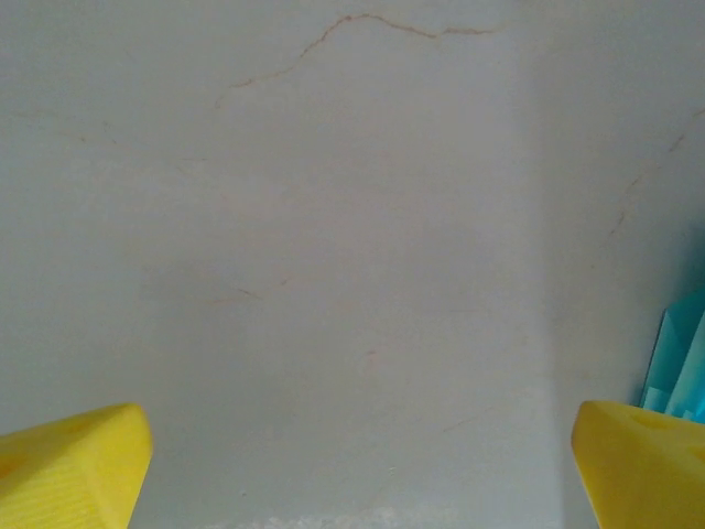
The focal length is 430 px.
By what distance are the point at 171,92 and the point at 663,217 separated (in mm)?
236

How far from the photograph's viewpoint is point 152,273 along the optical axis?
0.459 feet

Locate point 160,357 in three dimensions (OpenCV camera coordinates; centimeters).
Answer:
(-6.3, 3.0, 14.0)

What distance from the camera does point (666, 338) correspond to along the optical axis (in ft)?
0.701

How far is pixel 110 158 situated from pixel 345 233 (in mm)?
82

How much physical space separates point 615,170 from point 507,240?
0.246 feet

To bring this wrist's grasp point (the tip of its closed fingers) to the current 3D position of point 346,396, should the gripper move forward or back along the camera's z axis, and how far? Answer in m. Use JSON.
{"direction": "forward", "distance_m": 0.067}

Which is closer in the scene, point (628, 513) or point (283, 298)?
point (628, 513)

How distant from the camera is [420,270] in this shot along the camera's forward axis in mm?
172

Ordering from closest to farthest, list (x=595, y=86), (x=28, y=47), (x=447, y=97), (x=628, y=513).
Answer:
(x=628, y=513), (x=28, y=47), (x=447, y=97), (x=595, y=86)

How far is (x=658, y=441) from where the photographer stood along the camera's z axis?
0.232ft

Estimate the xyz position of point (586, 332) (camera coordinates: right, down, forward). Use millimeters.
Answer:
(109, 32, 200)

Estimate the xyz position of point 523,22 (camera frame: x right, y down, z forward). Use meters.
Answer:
(0.077, -0.109, 0.195)

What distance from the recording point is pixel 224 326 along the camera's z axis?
147 millimetres

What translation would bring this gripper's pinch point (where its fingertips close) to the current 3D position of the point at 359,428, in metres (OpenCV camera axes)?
(0.001, 0.026, 0.068)

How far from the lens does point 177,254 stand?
0.468 ft

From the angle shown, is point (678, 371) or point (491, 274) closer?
point (491, 274)

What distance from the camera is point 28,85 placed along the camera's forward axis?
0.130 m

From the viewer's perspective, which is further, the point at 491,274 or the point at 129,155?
the point at 491,274

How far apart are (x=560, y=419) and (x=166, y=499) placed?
0.163 meters

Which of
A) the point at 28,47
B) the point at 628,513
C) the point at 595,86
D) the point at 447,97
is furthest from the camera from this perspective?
the point at 595,86

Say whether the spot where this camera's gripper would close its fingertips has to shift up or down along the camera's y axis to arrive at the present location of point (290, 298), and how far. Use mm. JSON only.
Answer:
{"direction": "up", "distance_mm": 23}

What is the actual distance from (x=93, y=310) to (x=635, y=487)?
0.145 meters

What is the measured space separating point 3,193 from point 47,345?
4.7 centimetres

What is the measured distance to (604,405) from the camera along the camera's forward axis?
0.280 feet

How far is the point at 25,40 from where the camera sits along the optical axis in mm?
131

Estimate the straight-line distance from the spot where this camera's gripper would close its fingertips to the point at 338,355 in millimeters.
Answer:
67
